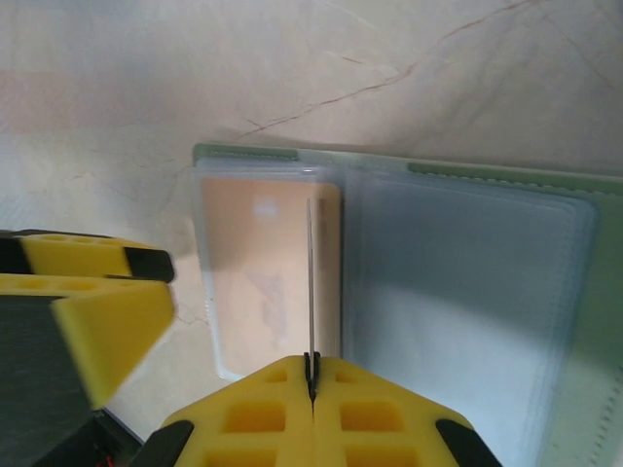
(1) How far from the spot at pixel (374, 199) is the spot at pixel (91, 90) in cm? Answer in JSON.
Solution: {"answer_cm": 19.0}
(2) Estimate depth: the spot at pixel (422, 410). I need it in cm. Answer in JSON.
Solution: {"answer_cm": 6.5}
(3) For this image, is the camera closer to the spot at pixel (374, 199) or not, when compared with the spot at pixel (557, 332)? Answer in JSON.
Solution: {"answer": false}
